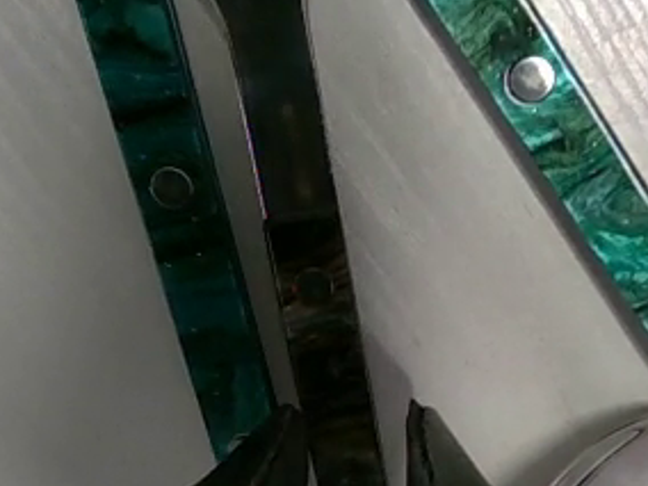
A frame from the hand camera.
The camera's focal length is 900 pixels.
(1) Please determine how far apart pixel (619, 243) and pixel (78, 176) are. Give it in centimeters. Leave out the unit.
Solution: 8.5
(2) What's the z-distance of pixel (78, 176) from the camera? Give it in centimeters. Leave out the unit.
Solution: 14.5
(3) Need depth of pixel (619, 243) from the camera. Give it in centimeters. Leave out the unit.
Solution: 13.6
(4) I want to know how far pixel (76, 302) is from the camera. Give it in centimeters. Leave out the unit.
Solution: 15.2
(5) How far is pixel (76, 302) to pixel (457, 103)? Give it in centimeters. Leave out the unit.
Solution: 7.0
